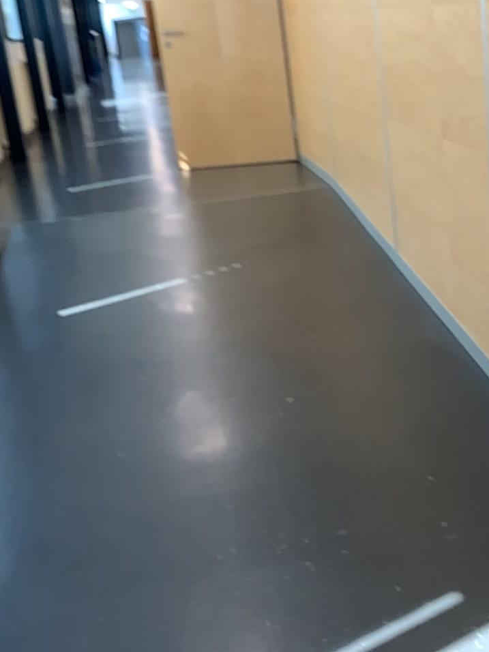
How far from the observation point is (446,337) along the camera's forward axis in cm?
442

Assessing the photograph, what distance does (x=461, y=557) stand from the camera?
9.56 ft

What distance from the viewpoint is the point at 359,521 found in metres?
3.14

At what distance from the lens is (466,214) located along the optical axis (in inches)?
153

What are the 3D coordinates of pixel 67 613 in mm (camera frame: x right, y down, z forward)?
(-460, 751, 2907)

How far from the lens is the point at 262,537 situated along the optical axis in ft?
10.3

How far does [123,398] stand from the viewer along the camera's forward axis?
418cm

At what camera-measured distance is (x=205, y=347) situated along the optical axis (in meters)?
4.60

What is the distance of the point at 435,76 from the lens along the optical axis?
161 inches

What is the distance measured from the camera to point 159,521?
3295mm
